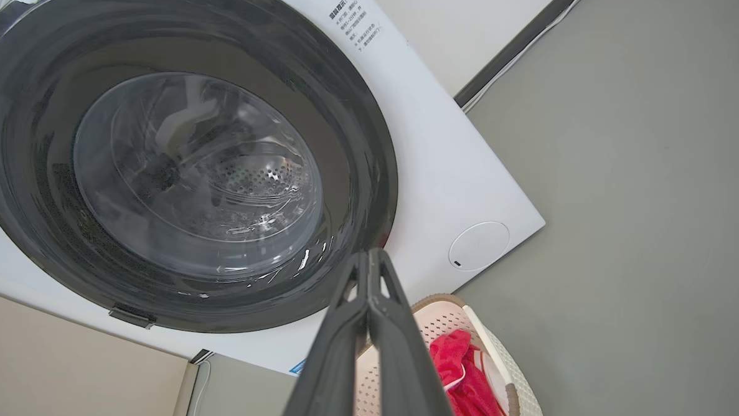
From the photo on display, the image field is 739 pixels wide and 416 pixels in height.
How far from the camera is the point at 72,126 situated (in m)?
0.31

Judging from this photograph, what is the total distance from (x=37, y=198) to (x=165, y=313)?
22.6 cm

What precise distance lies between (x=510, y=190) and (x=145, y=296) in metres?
0.56

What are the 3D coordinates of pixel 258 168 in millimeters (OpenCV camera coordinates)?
(-152, -54, 417)

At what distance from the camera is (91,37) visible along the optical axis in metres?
0.25

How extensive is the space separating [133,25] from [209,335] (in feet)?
1.60

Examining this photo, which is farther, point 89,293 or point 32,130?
point 89,293

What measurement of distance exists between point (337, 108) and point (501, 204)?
287mm

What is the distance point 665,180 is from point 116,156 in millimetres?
743

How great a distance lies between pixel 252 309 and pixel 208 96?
322 millimetres

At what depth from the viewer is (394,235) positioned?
0.45 metres

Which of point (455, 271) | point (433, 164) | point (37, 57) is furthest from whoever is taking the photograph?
point (455, 271)

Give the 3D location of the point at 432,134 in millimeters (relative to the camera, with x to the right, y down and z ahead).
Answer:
(77, -89, 370)

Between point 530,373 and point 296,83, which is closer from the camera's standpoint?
point 296,83

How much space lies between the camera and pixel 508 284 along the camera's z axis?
1.700 ft

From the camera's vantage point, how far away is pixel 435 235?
18.43 inches

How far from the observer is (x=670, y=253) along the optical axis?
1.243 ft

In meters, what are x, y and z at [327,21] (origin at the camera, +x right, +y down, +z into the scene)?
(-0.039, -0.178, 0.287)

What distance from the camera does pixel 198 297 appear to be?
0.47 meters

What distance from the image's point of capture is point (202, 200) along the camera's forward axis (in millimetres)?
431

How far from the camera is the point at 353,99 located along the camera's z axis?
1.031ft

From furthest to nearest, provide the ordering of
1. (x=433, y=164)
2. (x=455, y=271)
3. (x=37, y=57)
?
1. (x=455, y=271)
2. (x=433, y=164)
3. (x=37, y=57)

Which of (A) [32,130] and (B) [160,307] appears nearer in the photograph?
(A) [32,130]
